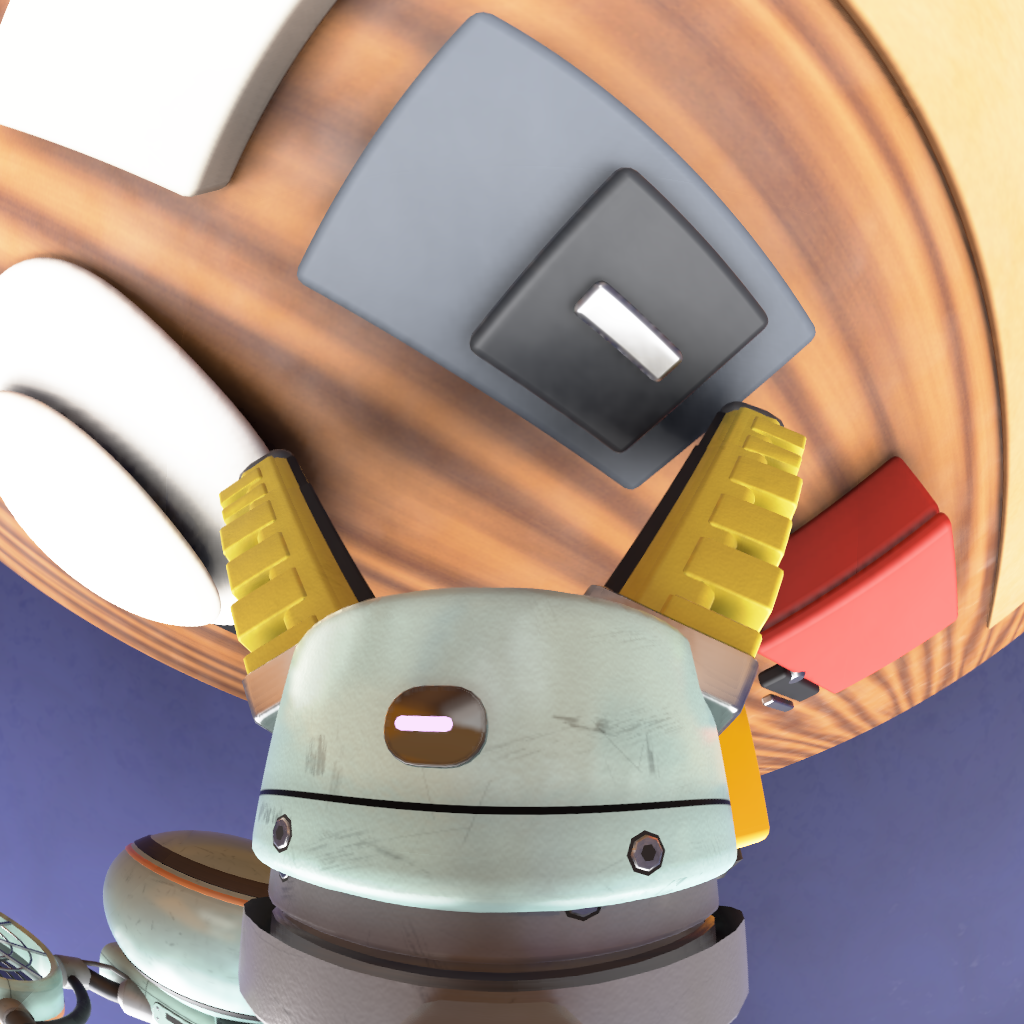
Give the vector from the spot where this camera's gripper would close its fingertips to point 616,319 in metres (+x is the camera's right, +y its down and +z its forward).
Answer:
(0.025, -0.028, -0.032)

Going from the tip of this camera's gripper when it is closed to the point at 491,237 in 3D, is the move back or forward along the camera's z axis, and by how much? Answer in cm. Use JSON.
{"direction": "back", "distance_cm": 3.3}

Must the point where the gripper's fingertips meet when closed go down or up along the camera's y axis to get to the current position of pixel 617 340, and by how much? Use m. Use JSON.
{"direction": "up", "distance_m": 0.025}

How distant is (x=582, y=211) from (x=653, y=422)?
0.056 m

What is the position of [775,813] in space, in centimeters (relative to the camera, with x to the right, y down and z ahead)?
(96.2, 110.0, 113.9)

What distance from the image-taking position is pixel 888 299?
0.105 meters

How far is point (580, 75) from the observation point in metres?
0.058

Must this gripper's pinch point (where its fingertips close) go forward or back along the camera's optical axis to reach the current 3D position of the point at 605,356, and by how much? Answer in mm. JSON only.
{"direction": "back", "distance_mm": 21}

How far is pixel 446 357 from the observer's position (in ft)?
0.349

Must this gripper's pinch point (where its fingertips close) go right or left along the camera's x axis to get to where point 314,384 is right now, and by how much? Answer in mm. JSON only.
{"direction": "left", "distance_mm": 66}

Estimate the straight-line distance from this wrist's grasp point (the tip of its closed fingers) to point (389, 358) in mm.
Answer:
55

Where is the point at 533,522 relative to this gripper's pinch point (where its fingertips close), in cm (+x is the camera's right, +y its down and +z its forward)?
(1.2, 1.7, 6.8)

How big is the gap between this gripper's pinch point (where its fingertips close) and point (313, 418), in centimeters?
8.0

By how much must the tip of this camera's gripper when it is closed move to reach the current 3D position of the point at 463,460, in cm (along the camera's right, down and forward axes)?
(-1.6, -0.7, 4.5)

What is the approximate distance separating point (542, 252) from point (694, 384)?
4.9 cm

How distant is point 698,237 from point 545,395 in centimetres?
5.2

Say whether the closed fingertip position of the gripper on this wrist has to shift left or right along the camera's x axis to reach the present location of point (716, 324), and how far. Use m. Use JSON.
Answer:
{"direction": "right", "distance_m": 0.050}

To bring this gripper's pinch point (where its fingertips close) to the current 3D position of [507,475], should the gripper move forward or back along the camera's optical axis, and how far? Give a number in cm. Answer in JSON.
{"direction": "forward", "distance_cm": 5.0}

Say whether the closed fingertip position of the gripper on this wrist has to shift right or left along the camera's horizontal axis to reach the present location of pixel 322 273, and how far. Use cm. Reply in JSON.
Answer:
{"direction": "left", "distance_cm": 4.3}

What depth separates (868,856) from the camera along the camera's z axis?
76.7cm
